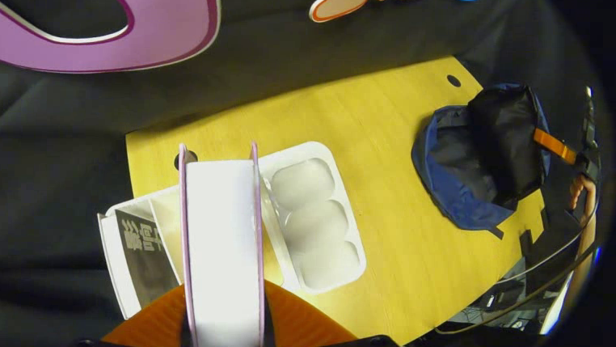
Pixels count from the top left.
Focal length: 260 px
### Based on this photo, what's the distance between the yellow wood-grain table at (398,122) and pixel (431,209) (cm)?
I'd say 24.5 centimetres.

### Based on this photo, what's the distance between pixel (369,266) and the white bookshelf at (314,228) (cm)?
I'd say 22.6 centimetres.

### Based on this photo, what's the distance between the book at (221,267) and pixel (97,311) (cm)?
I'd say 60.2 centimetres.

### Based on this photo, what's the distance between pixel (187,334) and pixel (33,126) (cm)?
I'd say 41.9 centimetres.

### Based on this photo, what's the distance between pixel (424,269) and pixel (409,231) (cm)?
I'd say 10.6 centimetres.

### What is the distance between the camera and the book at (221,267) (cm)?
I'd say 10.0 centimetres.

### Figure out the depth difference between the yellow wood-grain table at (398,122) and the closer white bookshelf at (314,228)
(Unit: cm)
27.0 centimetres behind.

